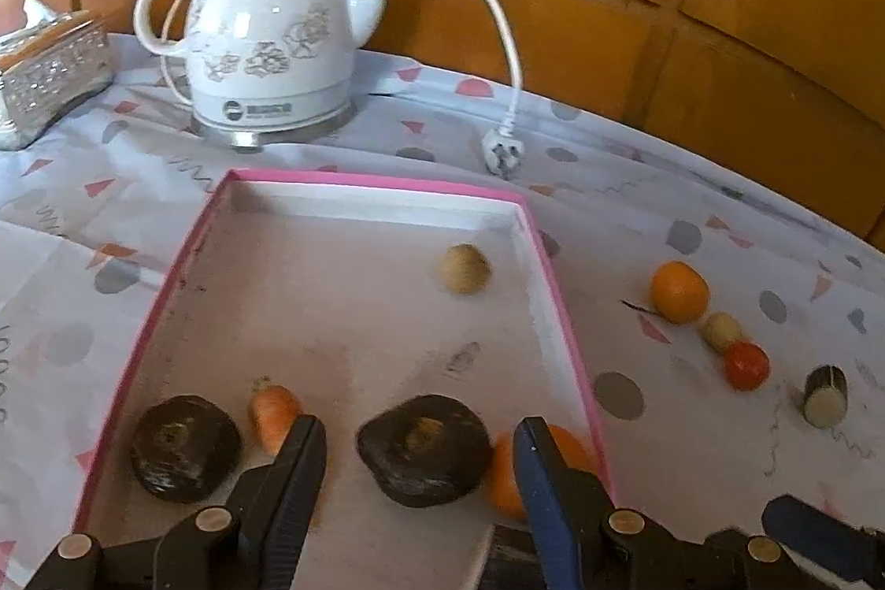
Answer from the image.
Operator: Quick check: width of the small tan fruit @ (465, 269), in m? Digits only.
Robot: 0.027
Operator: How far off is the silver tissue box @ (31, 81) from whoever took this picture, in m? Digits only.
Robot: 0.325
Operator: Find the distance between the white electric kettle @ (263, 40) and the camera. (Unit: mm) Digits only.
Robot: 306
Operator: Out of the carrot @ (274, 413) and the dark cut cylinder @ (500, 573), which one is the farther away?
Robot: carrot
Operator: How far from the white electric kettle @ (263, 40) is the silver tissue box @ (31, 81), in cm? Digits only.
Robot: 26.6
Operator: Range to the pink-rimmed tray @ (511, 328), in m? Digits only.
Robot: 0.250
